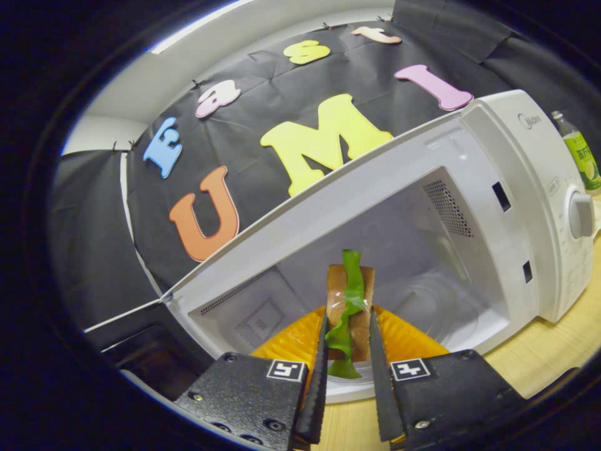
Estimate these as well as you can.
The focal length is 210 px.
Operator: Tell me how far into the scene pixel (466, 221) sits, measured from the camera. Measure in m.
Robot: 0.109 metres
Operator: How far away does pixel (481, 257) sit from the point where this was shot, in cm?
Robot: 11.2 centimetres
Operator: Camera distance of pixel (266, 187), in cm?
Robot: 57.7 centimetres
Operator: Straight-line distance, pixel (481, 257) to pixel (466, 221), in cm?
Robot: 4.2 centimetres
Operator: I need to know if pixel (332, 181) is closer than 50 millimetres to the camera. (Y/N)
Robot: N
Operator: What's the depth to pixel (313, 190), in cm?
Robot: 11.6 centimetres
